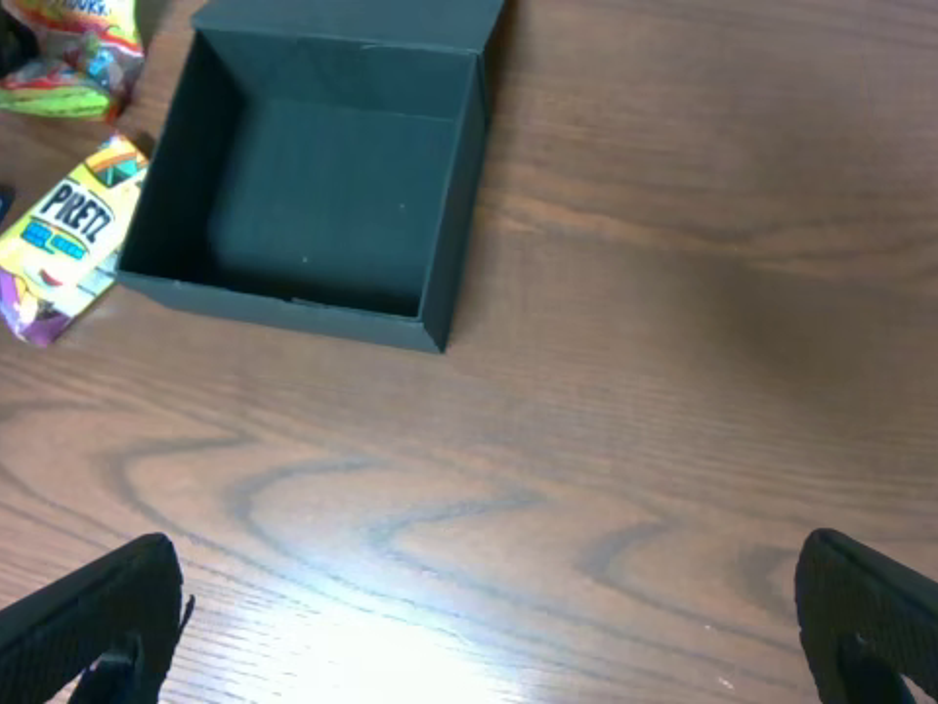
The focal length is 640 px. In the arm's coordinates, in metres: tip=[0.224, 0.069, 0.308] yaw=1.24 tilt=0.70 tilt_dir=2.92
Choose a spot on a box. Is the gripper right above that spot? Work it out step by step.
Box: pixel (299, 227)
Going straight down, the gripper lands at: (526, 537)
Gap right in the picture ≈ -0.164 m
Gap up in the picture ≈ 0.216 m
Picture right, in the arm's axes = (cos(yaw), sin(yaw)) = (cos(1.24), sin(1.24)) = (0.325, 0.946)
Picture up, in the arm's axes = (-sin(yaw), cos(yaw)) = (-0.946, 0.325)
Move = gap right * picture right + gap up * picture up = -0.164 * (0.325, 0.946) + 0.216 * (-0.946, 0.325) = (-0.258, -0.085) m
Goal = tip + move = (0.224, 0.069) + (-0.258, -0.085) = (-0.034, -0.016) m
Length of the move = sqrt((-0.258)^2 + (-0.085)^2) = 0.272 m
Lined up (within 0.02 m)? 0.272 >= 0.02, so no
